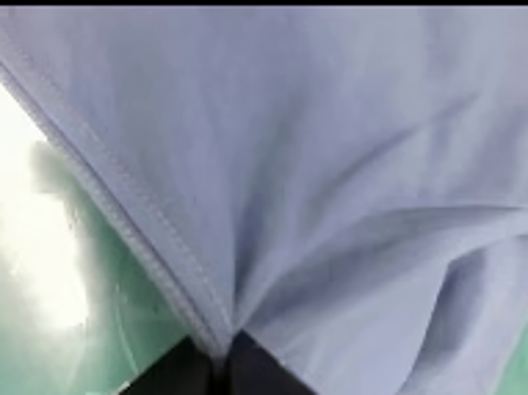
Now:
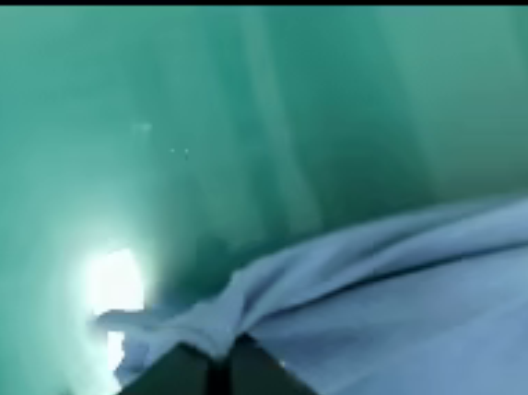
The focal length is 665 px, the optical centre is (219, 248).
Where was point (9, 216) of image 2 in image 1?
out of view
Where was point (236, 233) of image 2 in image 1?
out of view
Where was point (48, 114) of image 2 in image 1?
out of view
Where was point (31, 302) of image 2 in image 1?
out of view
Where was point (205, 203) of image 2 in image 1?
out of view
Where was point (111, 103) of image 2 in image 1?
out of view
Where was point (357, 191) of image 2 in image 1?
out of view
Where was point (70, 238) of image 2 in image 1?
out of view
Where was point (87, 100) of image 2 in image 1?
out of view
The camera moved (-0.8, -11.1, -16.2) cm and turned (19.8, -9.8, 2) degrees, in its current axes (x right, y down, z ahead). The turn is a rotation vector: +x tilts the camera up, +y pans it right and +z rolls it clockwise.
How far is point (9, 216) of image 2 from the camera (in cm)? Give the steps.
Match in image 1: out of view, so can't triangulate
Depth ≈ 41.6 cm
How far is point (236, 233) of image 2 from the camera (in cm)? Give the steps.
Match in image 1: out of view, so can't triangulate
Depth ≈ 41.5 cm
